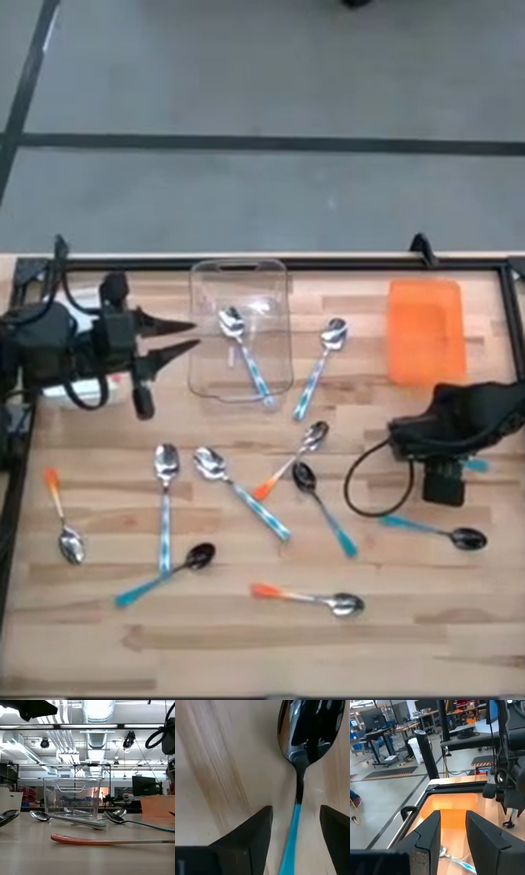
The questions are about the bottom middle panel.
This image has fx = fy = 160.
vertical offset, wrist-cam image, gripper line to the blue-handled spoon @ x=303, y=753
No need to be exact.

Up 41 mm.

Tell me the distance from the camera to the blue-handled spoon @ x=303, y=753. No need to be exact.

~90 mm.

